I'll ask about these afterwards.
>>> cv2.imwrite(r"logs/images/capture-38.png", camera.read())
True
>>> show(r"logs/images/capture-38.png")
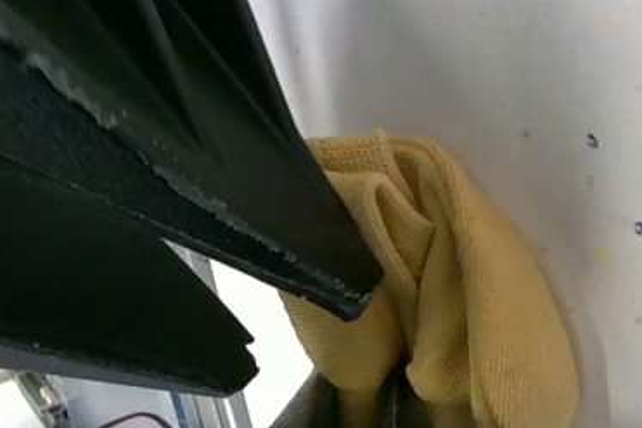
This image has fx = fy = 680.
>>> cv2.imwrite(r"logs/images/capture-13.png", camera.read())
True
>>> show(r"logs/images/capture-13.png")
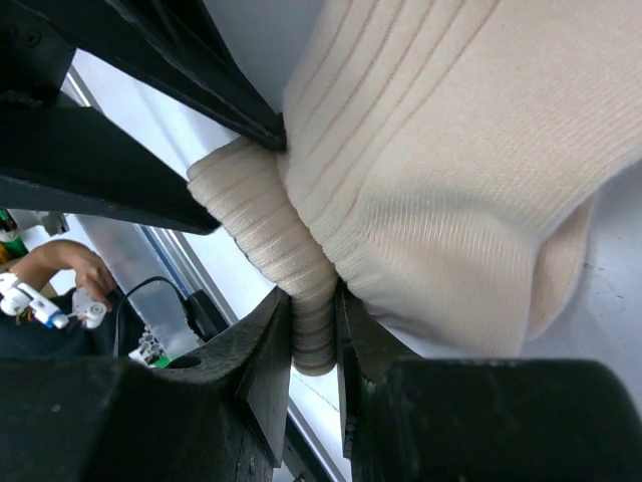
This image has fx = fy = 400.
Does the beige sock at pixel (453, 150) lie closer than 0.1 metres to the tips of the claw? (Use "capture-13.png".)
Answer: Yes.
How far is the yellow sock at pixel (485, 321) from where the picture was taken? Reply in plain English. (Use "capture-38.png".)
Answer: The range from the camera to the yellow sock at pixel (485, 321) is 0.109 metres.
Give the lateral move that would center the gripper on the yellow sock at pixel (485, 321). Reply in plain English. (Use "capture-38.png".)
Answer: The lateral shift required before the jaws line up with the yellow sock at pixel (485, 321) is 0.021 metres right.
